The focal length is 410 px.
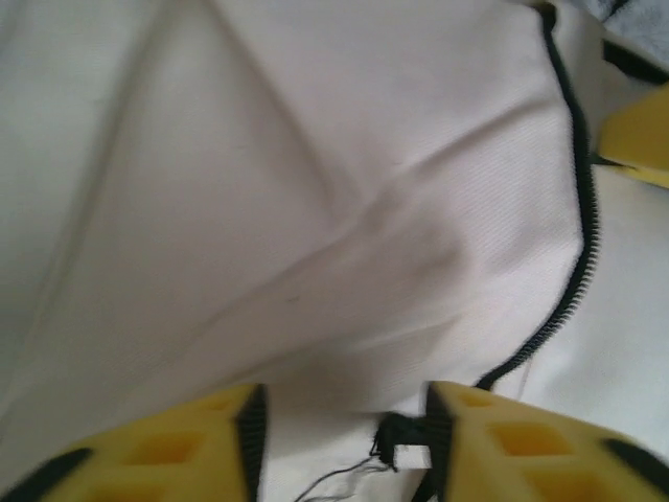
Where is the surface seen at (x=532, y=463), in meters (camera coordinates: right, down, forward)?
(0.028, 0.031, 0.059)

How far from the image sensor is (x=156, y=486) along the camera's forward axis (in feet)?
0.192

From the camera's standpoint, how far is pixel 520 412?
7.2 centimetres

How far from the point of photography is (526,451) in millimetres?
70

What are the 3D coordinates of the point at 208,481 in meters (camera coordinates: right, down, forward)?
(-0.018, 0.033, 0.057)

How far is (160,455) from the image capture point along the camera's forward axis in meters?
0.069

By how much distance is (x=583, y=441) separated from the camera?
0.064m

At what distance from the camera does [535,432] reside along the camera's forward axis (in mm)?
69

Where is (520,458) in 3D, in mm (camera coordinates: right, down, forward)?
(27, 31, 60)

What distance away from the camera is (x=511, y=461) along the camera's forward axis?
60 millimetres

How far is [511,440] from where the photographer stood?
7.1cm

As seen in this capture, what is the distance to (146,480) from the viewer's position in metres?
0.058
